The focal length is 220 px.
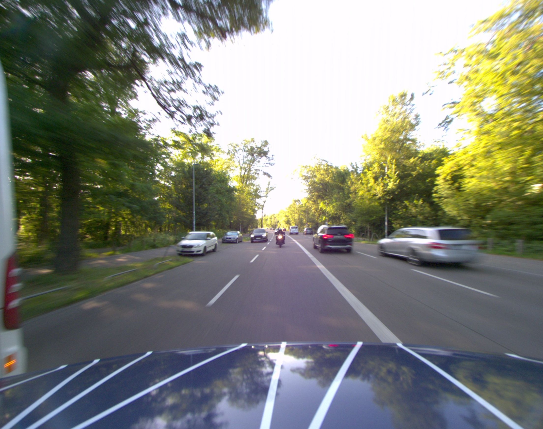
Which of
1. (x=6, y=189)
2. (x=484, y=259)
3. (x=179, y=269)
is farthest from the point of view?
(x=179, y=269)

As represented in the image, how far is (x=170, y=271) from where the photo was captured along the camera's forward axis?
954cm

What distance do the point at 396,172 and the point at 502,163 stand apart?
1197 centimetres

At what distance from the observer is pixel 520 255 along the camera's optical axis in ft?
18.0

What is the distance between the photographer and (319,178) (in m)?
67.7

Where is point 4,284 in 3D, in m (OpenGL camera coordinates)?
(-1.76, -0.47, -1.55)

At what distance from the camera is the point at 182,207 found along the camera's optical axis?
2789cm

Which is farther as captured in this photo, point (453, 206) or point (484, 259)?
point (453, 206)

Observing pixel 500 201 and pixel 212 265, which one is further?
pixel 500 201

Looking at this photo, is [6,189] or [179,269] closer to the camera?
[6,189]

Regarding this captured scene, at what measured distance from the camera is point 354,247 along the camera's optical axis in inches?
405

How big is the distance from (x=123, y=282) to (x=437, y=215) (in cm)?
2453

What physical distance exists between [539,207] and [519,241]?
2.41 metres

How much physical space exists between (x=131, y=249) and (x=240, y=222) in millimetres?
40255

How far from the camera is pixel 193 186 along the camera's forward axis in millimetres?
27561

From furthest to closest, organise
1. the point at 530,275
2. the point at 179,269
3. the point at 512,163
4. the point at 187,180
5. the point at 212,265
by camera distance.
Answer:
the point at 187,180
the point at 512,163
the point at 212,265
the point at 179,269
the point at 530,275

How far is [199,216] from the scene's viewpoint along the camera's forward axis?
30.7 meters

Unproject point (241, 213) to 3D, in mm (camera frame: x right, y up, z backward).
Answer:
(-7015, 149, -53529)

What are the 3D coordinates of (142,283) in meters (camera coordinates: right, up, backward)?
(-4.29, -2.33, -7.57)

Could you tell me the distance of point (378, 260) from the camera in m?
10.2

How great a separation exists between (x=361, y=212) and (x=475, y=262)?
16622mm

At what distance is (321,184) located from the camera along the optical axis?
6471cm

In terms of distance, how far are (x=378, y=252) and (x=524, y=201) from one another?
958 cm
